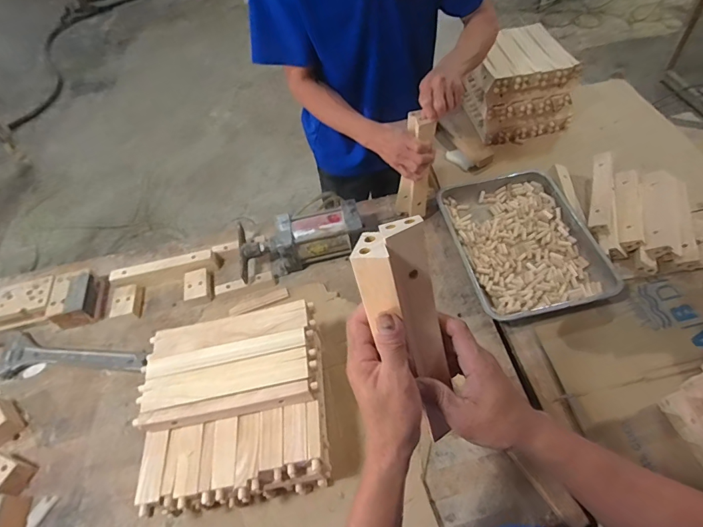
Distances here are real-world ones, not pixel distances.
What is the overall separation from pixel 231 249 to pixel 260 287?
0.135 metres

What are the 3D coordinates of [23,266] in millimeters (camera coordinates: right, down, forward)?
(-1555, 14, 2152)

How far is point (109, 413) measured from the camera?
2.699ft

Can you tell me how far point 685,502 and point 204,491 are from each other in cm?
57.6

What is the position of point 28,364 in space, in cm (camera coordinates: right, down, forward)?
(-64.4, 20.3, 90.5)

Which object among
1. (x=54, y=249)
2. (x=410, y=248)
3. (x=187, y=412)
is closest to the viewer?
(x=410, y=248)

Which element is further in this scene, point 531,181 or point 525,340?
point 531,181

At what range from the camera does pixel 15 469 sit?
2.472 ft

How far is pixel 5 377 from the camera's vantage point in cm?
89.8

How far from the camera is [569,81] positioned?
1061 mm

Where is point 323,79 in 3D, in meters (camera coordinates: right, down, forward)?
(-0.059, -0.410, 0.946)

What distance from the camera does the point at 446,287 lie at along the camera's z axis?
0.895 m

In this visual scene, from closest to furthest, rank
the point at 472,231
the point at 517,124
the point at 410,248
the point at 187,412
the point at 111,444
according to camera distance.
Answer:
the point at 410,248, the point at 187,412, the point at 111,444, the point at 472,231, the point at 517,124

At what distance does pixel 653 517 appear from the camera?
1.196 feet

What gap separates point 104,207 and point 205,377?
2149mm

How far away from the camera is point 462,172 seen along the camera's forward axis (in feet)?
3.675

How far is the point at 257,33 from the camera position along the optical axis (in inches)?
34.09

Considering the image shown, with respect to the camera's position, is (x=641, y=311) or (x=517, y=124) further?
(x=517, y=124)

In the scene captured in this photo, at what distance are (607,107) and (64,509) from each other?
61.04 inches

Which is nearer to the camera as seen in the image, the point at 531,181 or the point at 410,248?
the point at 410,248

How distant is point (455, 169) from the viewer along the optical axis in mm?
1124

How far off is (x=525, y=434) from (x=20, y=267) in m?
2.461

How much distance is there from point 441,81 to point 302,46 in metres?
0.309
